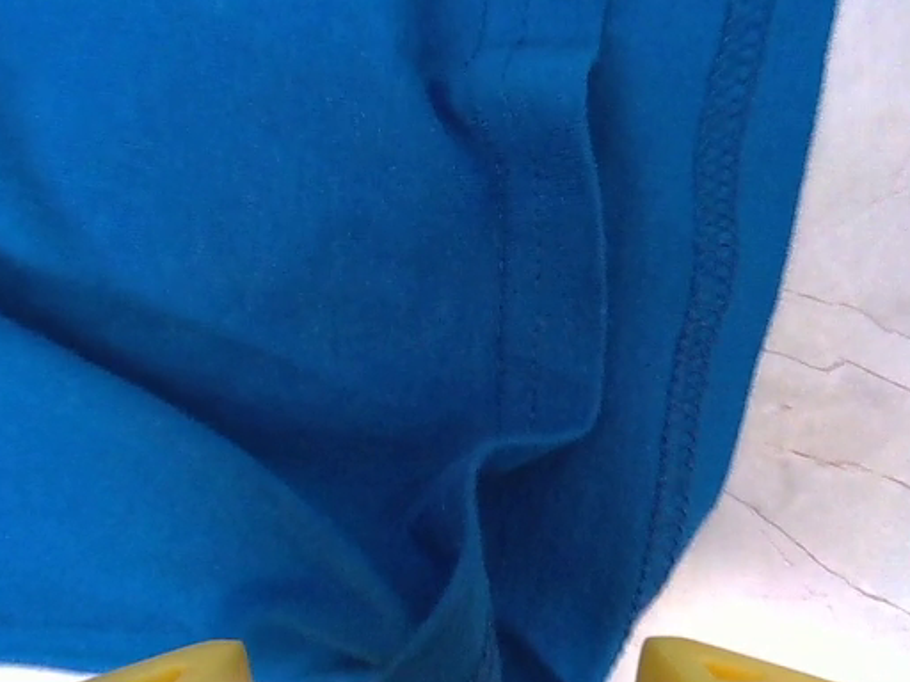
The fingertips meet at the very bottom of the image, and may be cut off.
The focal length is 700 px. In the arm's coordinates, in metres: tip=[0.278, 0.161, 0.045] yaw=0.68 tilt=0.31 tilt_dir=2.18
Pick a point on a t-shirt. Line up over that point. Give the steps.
T-shirt: pixel (315, 251)
Spot straight below the gripper: (440, 645)
Offset right in the image ≈ -0.019 m
Offset up in the image ≈ 0.058 m
Image right, in the arm's axes = (cos(yaw), sin(yaw)) = (cos(0.68), sin(0.68)) = (0.778, 0.629)
Image up, in the arm's axes = (-sin(yaw), cos(yaw)) = (-0.629, 0.778)
Move = offset right × image right + offset up × image up = -0.019 × (0.778, 0.629) + 0.058 × (-0.629, 0.778) = (-0.051, 0.033) m
Goal = tip + move = (0.278, 0.161) + (-0.051, 0.033) = (0.227, 0.194) m
Distance to move = √((-0.051)² + 0.033²) = 0.061 m
Lined up already (within 0.02 m)? 0.061 ≥ 0.02, so no
